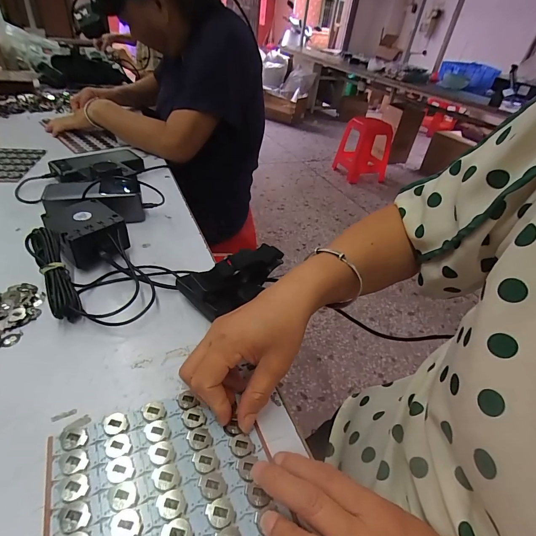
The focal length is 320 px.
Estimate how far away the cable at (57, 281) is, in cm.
35.1
